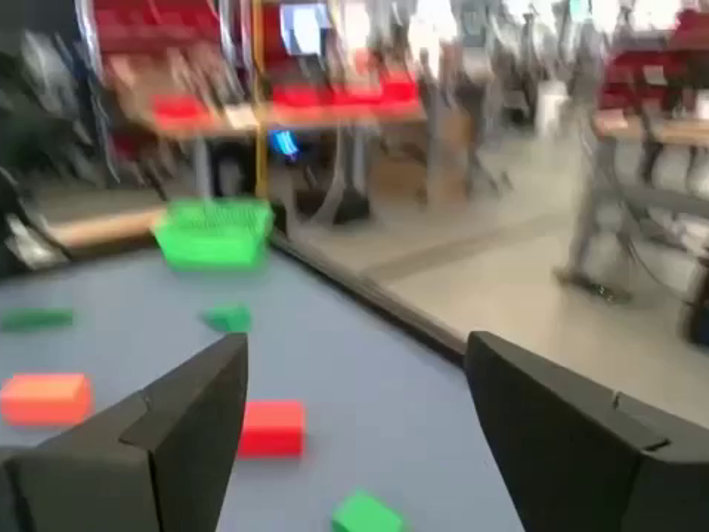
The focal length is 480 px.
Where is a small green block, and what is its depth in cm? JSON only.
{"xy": [359, 509], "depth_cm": 29.7}
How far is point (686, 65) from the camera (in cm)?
199.7
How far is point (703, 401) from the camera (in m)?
1.686
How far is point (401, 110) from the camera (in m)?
2.897
